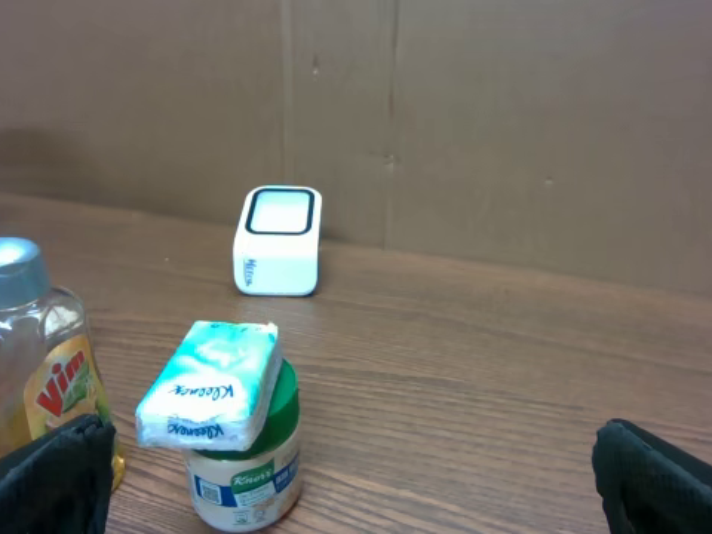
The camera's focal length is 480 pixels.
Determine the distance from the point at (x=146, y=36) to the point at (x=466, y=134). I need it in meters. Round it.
0.45

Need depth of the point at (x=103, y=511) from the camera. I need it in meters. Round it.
0.09

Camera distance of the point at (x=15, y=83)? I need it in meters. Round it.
0.77

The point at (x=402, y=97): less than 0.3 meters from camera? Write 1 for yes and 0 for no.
0

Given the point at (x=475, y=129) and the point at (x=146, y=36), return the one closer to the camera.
point at (x=475, y=129)

